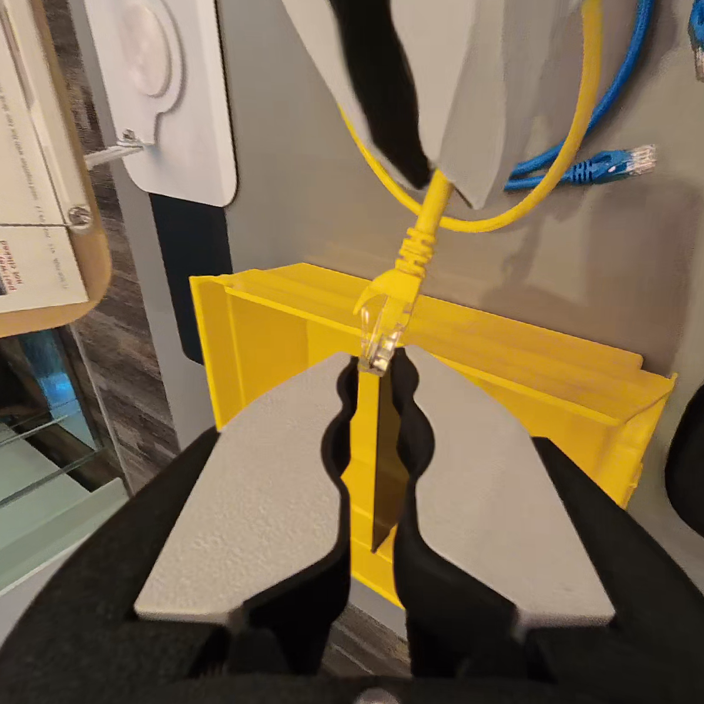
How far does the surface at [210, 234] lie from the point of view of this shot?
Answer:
Maybe 47.2 centimetres.
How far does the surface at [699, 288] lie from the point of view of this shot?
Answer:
Maybe 23.7 centimetres.
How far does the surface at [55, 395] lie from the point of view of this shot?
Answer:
Maybe 339.8 centimetres.
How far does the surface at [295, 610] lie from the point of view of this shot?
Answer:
Maybe 6.6 centimetres.
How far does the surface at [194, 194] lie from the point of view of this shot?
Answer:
Maybe 45.8 centimetres.
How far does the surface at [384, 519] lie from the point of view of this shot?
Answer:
Maybe 36.7 centimetres.
